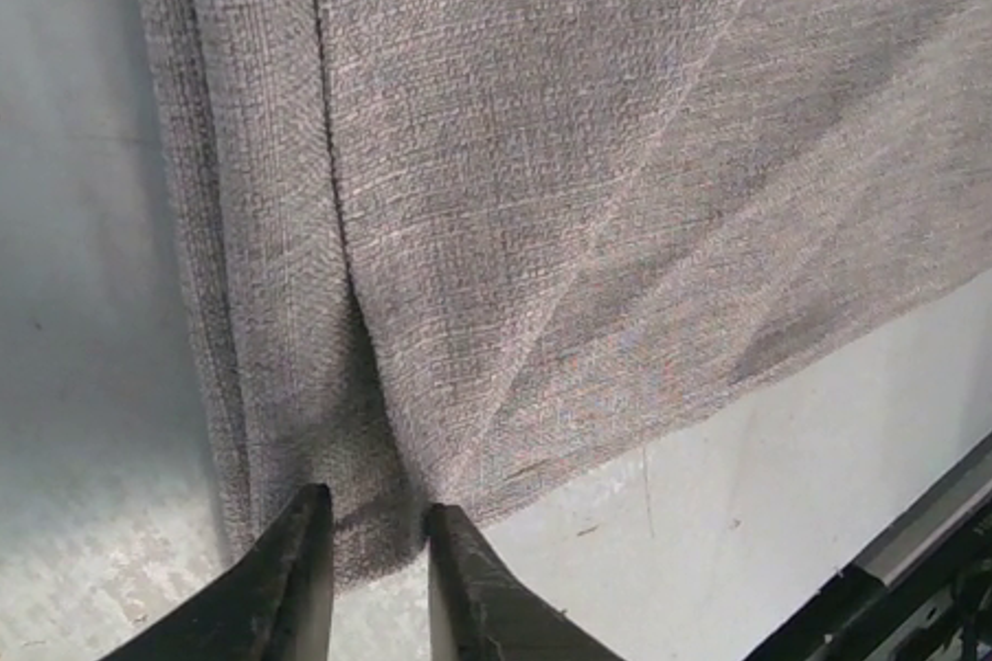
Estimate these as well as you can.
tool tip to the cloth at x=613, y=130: 71 mm.
